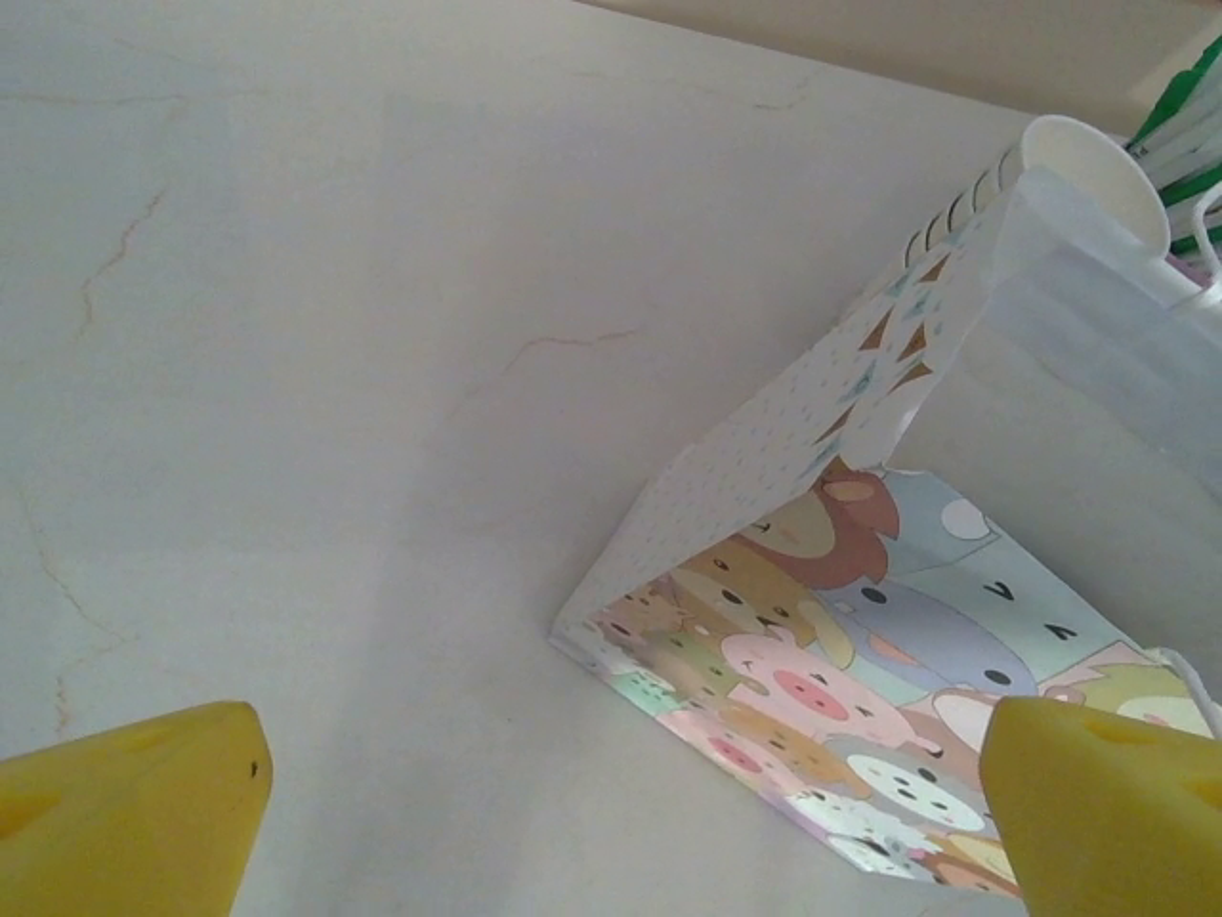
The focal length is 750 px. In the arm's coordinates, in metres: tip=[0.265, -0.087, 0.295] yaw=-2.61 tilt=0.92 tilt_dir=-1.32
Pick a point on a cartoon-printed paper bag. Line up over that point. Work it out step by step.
Cartoon-printed paper bag: at (804, 602)
Where the gripper would land: (409, 776)
Gap right in the picture ≈ 0.078 m
Gap up in the picture ≈ 0.040 m
Picture right, in the arm's axes = (cos(yaw), sin(yaw)) = (cos(-2.61), sin(-2.61)) = (-0.862, -0.507)
Picture up, in the arm's axes = (-sin(yaw), cos(yaw)) = (0.507, -0.862)
Move = gap right · picture right + gap up · picture up = 0.078 · (-0.862, -0.507) + 0.040 · (0.507, -0.862) = (-0.047, -0.074) m
Target = tip + move = (0.265, -0.087) + (-0.047, -0.074) = (0.218, -0.161) m
Distance to move = √((-0.047)² + (-0.074)²) = 0.088 m
Lined up before the move (within 0.02 m)? 0.088 ≥ 0.02, so no
